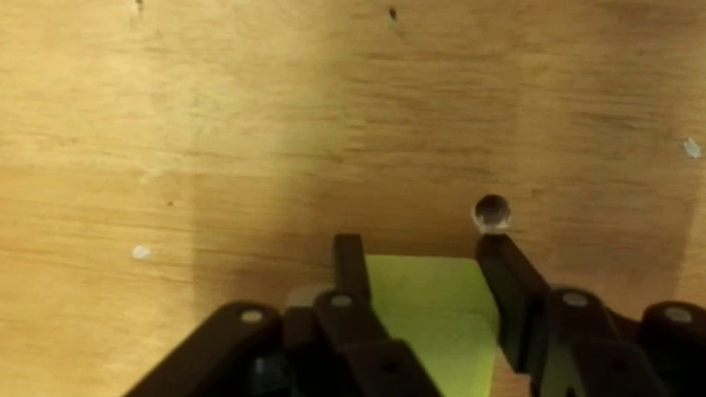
> What's the as-the-crow-flies distance from the yellow-green block @ (439, 302) to pixel (563, 198)? Round it. Reply in plain English.
5 cm
> How far from the camera would you say the yellow-green block @ (439, 302) is? Round it. Reply in plain English.
14 cm.
> How far away does pixel (138, 207) sit from the point where this was shot? Round it. Reply in plain English.
Around 17 cm.
> depth of pixel (227, 55)
Round it. Reply in plain English.
Around 16 cm.
> Tell me if pixel (3, 362) is beyond 42 cm from the camera. Answer yes or no.
no
> From this vantage point, how far off is pixel (389, 389)? Round it. Reply in plain English.
I'd say 9 cm.
> What distance is pixel (419, 200) from the camera at? Round it. Reply in plain English.
Approximately 17 cm.
